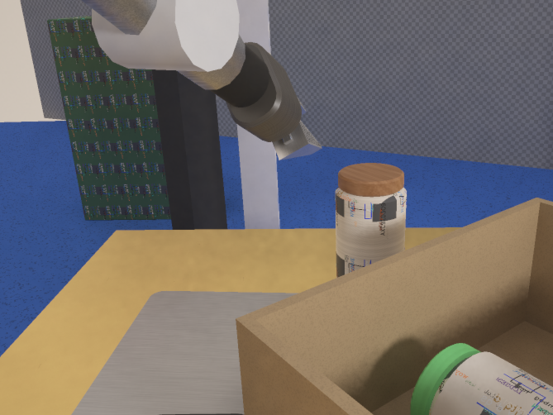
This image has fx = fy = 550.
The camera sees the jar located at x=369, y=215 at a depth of 51 centimetres.
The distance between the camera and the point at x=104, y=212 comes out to 273 centimetres.
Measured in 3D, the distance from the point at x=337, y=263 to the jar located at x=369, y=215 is 7 centimetres.
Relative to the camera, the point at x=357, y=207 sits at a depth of 51 centimetres.
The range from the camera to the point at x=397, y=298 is 38 centimetres.
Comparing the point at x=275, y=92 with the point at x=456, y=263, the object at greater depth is the point at x=275, y=92.
